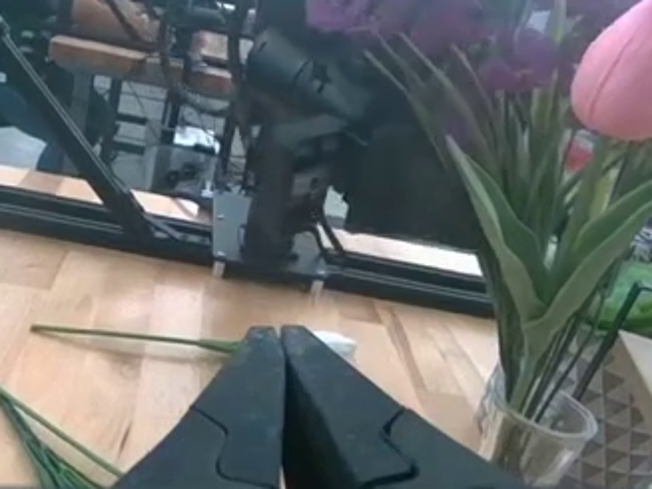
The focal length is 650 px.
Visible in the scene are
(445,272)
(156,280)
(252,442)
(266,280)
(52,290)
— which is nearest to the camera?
(252,442)

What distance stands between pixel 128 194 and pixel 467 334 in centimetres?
38.2

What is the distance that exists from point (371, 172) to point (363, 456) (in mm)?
267

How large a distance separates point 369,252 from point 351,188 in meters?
0.490

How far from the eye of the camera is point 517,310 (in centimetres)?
29.0

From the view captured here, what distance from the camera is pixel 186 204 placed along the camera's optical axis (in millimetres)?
808

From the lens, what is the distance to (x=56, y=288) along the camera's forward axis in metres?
0.551

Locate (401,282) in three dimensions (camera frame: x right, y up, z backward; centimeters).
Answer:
(8.1, -4.3, -74.6)

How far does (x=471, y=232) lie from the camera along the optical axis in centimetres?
31.4

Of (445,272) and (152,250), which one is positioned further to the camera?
(445,272)

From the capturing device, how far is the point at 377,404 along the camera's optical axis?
0.078 metres

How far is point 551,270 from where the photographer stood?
26.7cm

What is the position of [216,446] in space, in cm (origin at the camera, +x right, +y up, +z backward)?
(-1.1, -2.0, -6.4)

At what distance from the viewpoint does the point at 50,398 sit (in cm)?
42.3

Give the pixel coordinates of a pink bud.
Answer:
(649, 52)

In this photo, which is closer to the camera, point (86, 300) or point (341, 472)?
point (341, 472)

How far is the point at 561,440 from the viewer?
310mm

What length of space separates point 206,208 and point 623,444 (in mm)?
510
